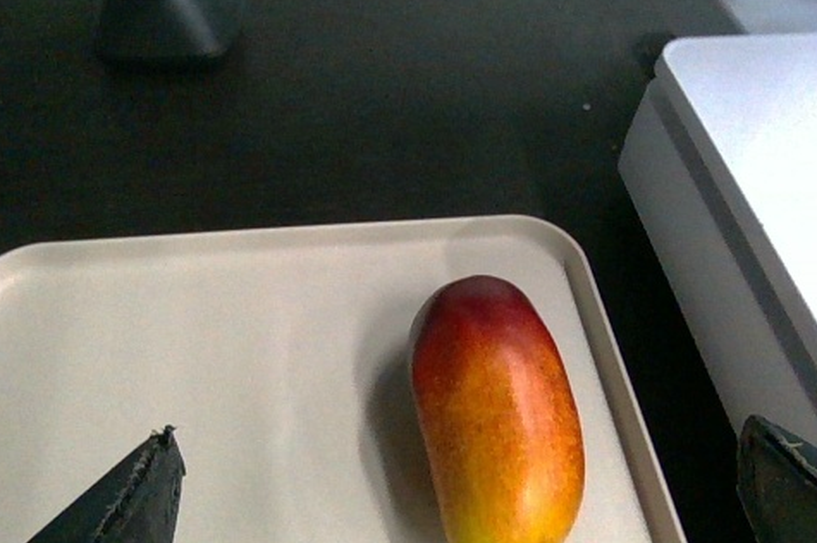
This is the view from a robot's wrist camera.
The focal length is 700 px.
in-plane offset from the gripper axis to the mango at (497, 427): 2.7 cm right, then 9.2 cm down
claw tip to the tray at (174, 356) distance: 24.9 cm
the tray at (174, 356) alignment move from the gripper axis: 11.0 cm left, then 12.3 cm down
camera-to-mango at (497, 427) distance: 23.6 cm
